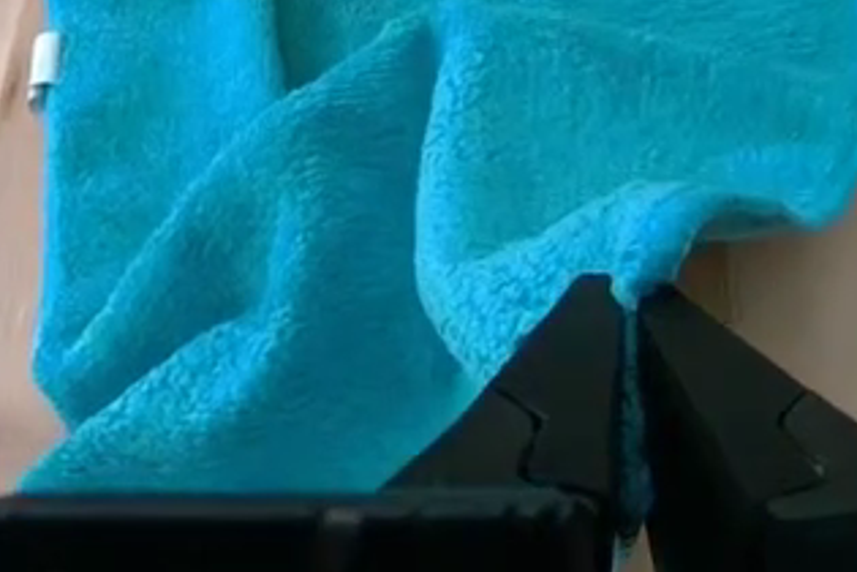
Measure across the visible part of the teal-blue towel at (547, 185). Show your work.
Physical size ≈ 24.3 cm
Endpoints: (46, 178), (854, 190)
Apparent size = √((854 - 46)² + (190 - 178)²) = 808 px
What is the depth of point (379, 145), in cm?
25.1
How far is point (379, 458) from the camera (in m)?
0.221
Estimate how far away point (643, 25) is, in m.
0.283
